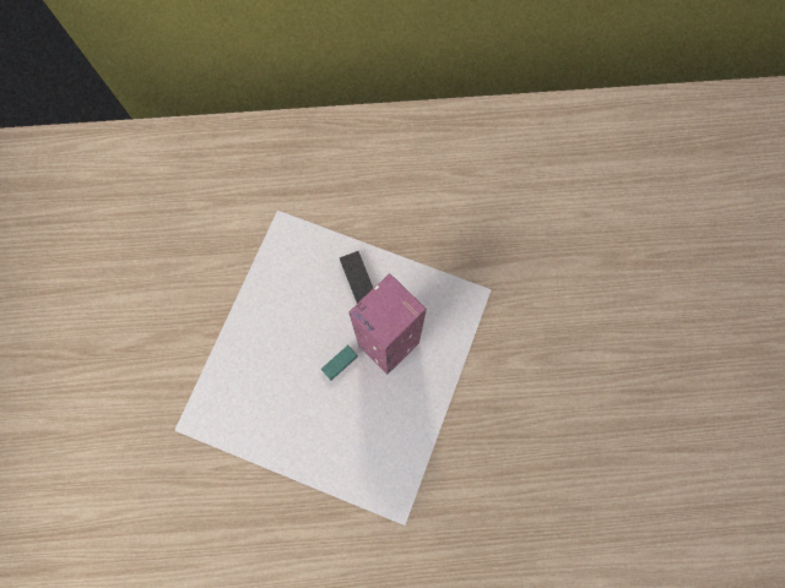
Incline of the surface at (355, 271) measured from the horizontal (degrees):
0
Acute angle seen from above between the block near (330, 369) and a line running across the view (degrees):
42
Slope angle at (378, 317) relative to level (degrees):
0
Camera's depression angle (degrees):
75
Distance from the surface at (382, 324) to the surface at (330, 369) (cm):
17.0
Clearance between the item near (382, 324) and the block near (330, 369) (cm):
0.9
